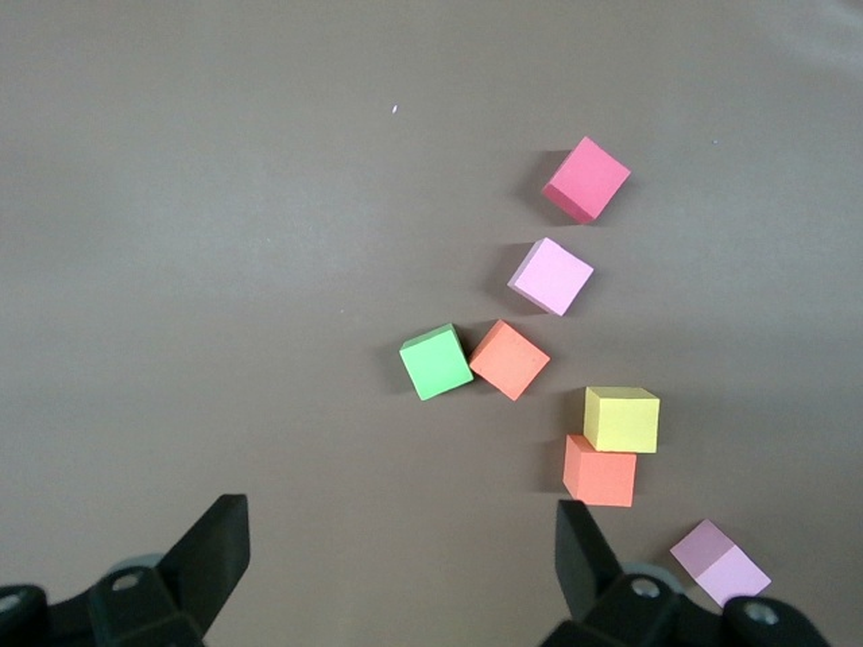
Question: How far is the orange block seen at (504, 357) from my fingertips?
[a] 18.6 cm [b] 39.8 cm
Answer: b

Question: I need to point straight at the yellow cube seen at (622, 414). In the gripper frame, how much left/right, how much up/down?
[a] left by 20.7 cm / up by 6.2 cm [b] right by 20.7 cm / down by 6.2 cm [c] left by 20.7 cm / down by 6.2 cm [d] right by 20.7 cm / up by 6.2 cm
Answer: b

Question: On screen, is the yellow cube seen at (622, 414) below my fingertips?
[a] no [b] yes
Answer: a

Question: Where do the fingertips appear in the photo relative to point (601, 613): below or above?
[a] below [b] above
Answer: b

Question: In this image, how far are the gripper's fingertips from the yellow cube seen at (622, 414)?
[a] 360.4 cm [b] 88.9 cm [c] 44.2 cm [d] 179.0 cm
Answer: c

